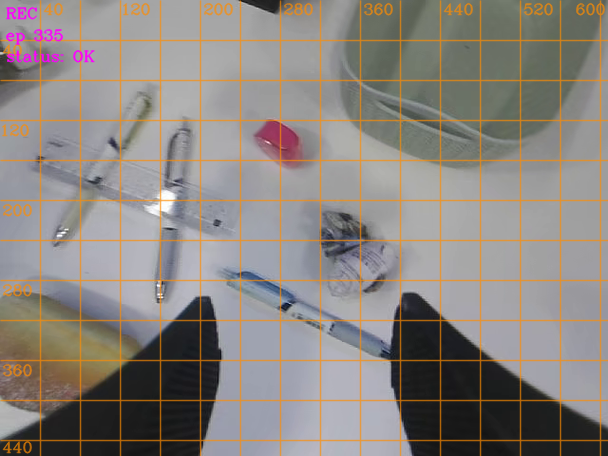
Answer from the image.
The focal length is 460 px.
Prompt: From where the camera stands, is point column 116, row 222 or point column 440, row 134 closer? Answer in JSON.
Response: {"estimate": "point column 440, row 134"}

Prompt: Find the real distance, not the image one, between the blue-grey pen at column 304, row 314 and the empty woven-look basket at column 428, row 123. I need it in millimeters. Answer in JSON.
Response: {"estimate_mm": 158}

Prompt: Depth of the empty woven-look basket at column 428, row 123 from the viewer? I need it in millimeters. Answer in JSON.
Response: {"estimate_mm": 306}

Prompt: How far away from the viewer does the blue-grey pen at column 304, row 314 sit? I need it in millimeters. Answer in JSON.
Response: {"estimate_mm": 339}

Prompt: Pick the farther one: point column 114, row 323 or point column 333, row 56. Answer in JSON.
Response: {"estimate": "point column 333, row 56"}

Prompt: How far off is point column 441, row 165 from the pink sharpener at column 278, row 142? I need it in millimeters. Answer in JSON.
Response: {"estimate_mm": 135}

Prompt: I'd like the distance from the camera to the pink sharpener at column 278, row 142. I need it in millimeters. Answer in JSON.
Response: {"estimate_mm": 347}

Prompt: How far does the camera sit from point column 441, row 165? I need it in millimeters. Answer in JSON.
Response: {"estimate_mm": 378}

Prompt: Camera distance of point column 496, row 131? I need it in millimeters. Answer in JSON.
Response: {"estimate_mm": 382}

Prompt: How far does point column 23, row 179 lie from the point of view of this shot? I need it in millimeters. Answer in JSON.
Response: {"estimate_mm": 373}

